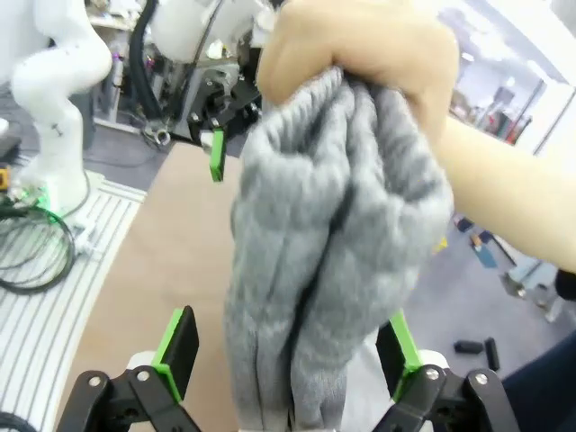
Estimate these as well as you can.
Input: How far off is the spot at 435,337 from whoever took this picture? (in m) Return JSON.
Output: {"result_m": 1.825}
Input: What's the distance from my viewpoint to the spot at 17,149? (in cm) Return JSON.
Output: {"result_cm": 69.5}
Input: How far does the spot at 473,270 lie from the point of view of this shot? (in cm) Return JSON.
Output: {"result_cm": 260.8}
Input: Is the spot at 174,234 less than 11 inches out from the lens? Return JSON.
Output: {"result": false}
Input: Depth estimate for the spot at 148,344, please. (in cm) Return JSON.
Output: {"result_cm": 40.8}
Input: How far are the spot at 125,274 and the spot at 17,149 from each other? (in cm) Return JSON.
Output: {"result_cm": 65.2}
